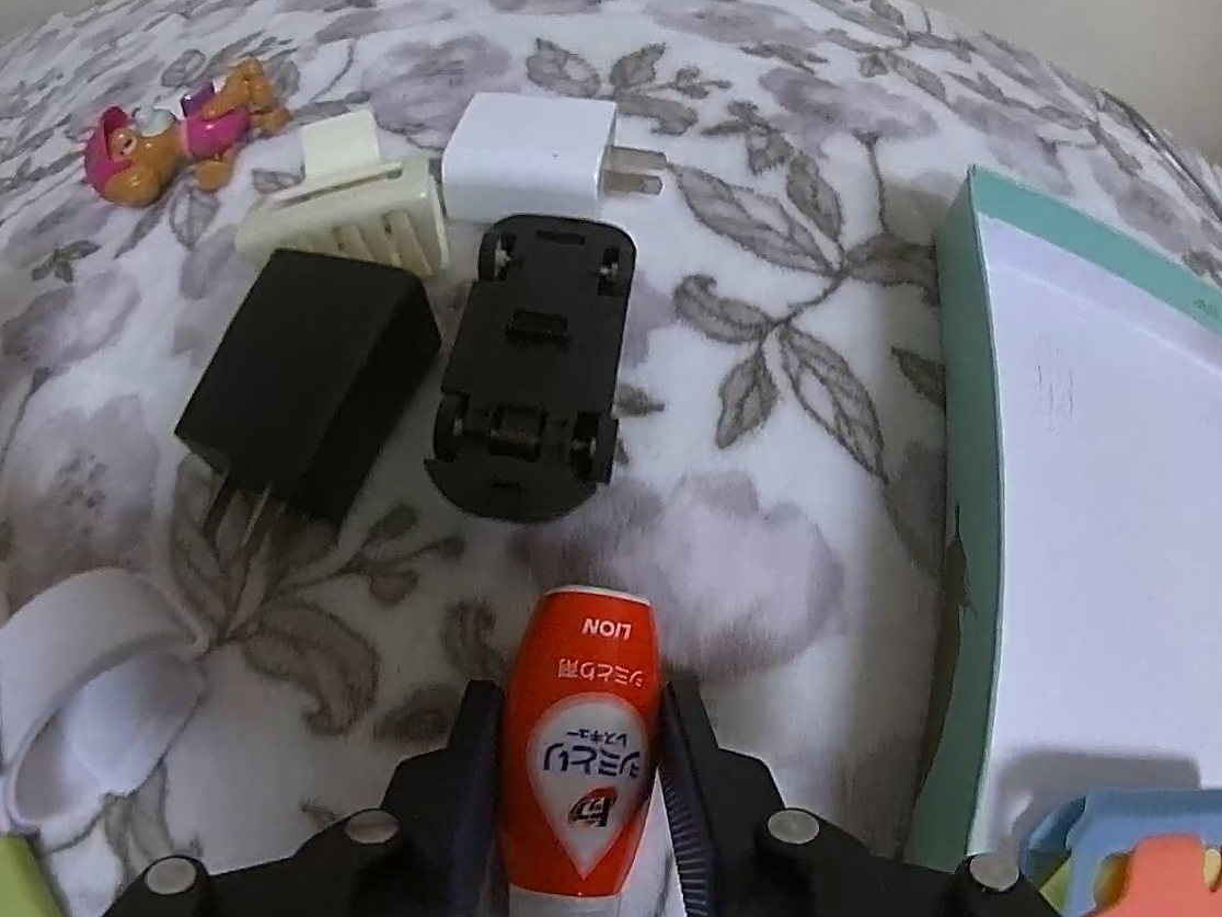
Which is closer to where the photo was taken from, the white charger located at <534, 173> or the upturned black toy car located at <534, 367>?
The upturned black toy car.
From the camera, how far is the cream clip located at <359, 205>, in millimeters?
142 millimeters.
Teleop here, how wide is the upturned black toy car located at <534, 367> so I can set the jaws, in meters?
0.034 meters.
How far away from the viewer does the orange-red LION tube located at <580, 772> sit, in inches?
4.0 inches.
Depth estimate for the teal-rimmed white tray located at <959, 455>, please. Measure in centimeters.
13.2 centimeters.
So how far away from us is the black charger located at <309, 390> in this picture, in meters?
0.124 meters.
